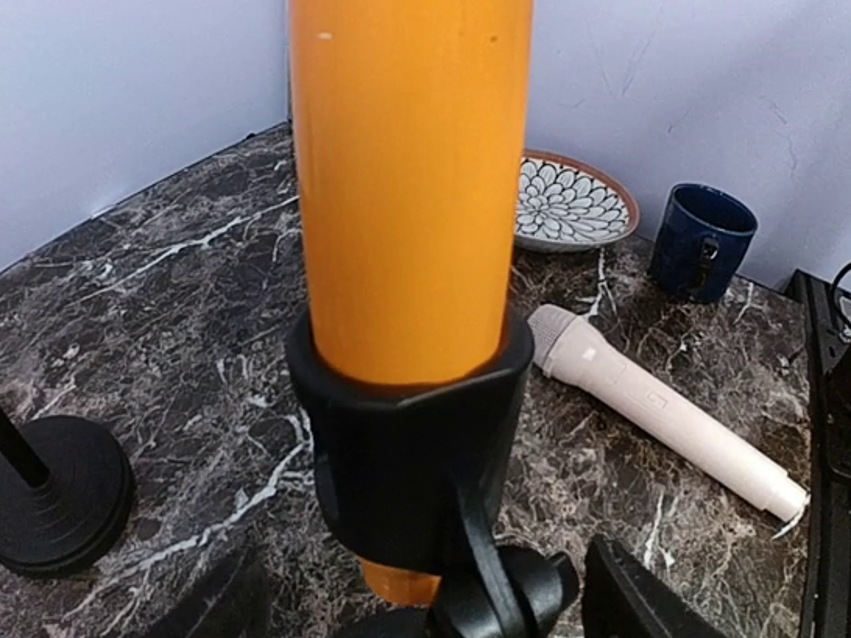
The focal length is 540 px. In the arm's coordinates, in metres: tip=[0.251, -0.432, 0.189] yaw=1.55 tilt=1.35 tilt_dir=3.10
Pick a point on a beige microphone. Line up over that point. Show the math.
Beige microphone: pixel (574, 353)
Spot straight below the gripper: (426, 576)
Error right in the image ≈ 0.114 m
Error up in the image ≈ 0.211 m
Image right, in the arm's axes = (cos(yaw), sin(yaw)) = (cos(1.55), sin(1.55)) = (0.021, 1.000)
Image up, in the arm's axes = (-sin(yaw), cos(yaw)) = (-1.000, 0.021)
Move = error right × image right + error up × image up = 0.114 × (0.021, 1.000) + 0.211 × (-1.000, 0.021) = (-0.209, 0.118) m
Target = tip + move = (0.251, -0.432) + (-0.209, 0.118) = (0.042, -0.314) m
Length of the move = √((-0.209)² + 0.118²) = 0.240 m
Already lined up (within 0.02 m)? 0.240 ≥ 0.02, so no
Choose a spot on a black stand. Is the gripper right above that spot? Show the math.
Black stand: pixel (55, 489)
Spot straight below the gripper: (426, 576)
Error right in the image ≈ -0.199 m
Error up in the image ≈ 0.087 m
Image right, in the arm's axes = (cos(yaw), sin(yaw)) = (cos(1.55), sin(1.55)) = (0.021, 1.000)
Image up, in the arm's axes = (-sin(yaw), cos(yaw)) = (-1.000, 0.021)
Move = error right × image right + error up × image up = -0.199 × (0.021, 1.000) + 0.087 × (-1.000, 0.021) = (-0.091, -0.197) m
Target = tip + move = (0.251, -0.432) + (-0.091, -0.197) = (0.160, -0.629) m
Length of the move = √((-0.091)² + (-0.197)²) = 0.217 m
Lined up (within 0.02 m)? 0.217 ≥ 0.02, so no
